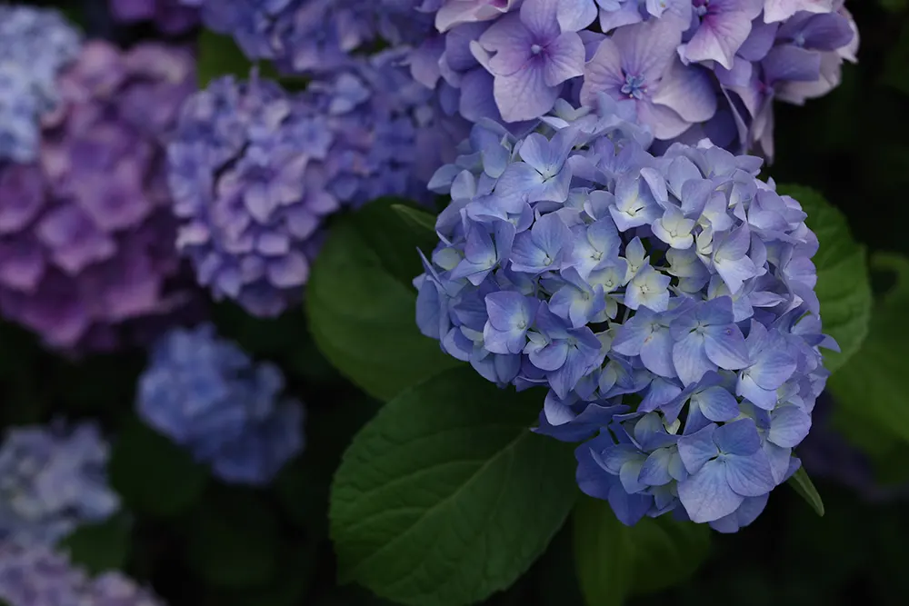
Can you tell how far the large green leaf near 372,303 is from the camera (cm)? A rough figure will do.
58 cm or so.
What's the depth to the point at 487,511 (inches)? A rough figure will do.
Close to 20 in.
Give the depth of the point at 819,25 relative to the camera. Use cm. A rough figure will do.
The depth is 50 cm.
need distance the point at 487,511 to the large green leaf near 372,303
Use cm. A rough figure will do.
I get 11 cm.
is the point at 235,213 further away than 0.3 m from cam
yes
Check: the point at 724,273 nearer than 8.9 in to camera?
no
